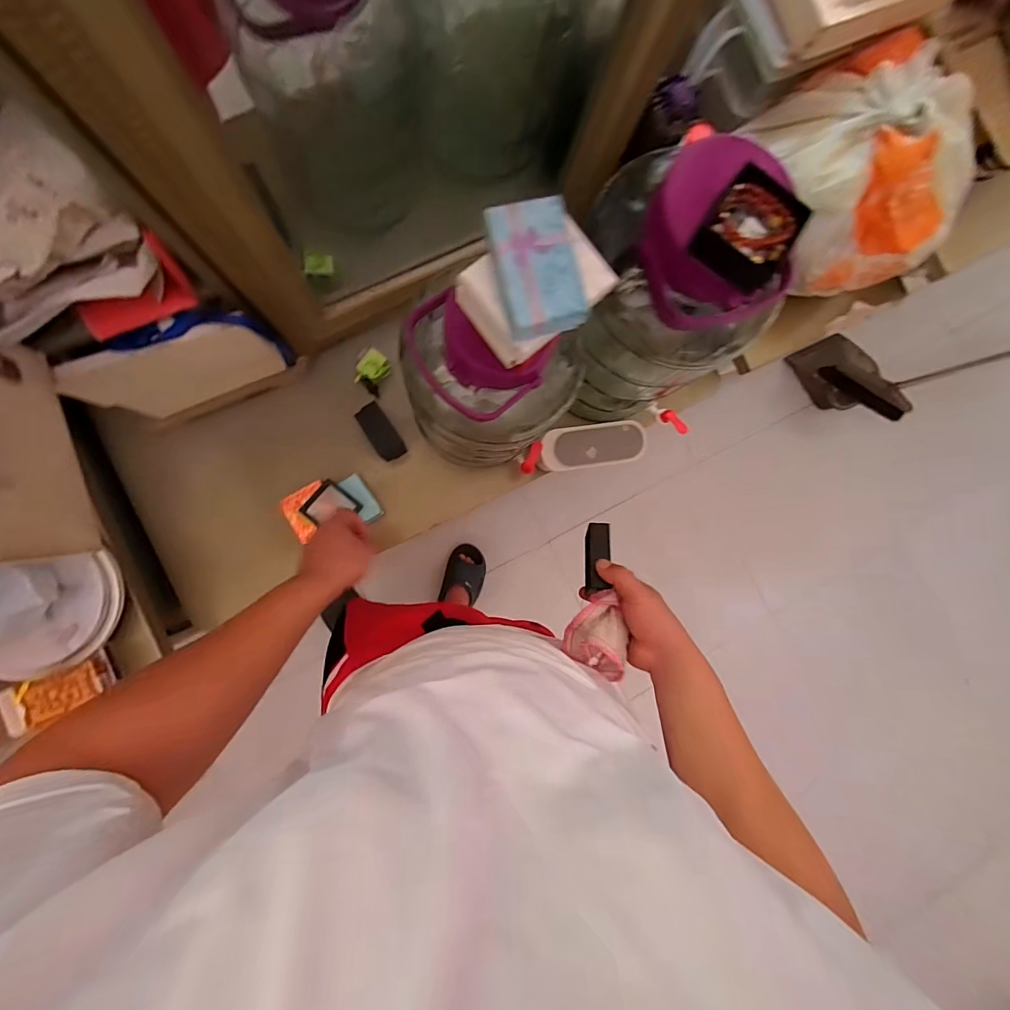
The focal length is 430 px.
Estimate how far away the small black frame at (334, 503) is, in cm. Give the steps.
Opposite edges: (319, 482), (357, 515)
True size ≈ 7.9 cm
Size in the image = √((357 - 319)² + (515 - 482)²) = 50 px
Distance from the camera = focal length × true size / size in the image = 430 × 7.9 / 50 = 67.9 cm
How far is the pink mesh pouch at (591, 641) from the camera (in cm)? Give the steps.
Opposite edges: (609, 589), (609, 681)
True size ≈ 10.3 cm
Size in the image = 681 - 589 = 92 px
Distance from the camera = focal length × true size / size in the image = 430 × 10.3 / 92 = 48.1 cm
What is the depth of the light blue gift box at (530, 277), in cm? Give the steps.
Opposite edges: (521, 201), (553, 335)
True size ≈ 9.3 cm
Size in the image = √((553 - 521)² + (335 - 201)²) = 138 px
Distance from the camera = focal length × true size / size in the image = 430 × 9.3 / 138 = 29.0 cm
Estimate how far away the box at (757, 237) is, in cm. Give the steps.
Opposite edges: (790, 190), (726, 281)
True size ≈ 10.4 cm
Size in the image = √((790 - 726)² + (281 - 190)²) = 111 px
Distance from the camera = focal length × true size / size in the image = 430 × 10.4 / 111 = 40.3 cm
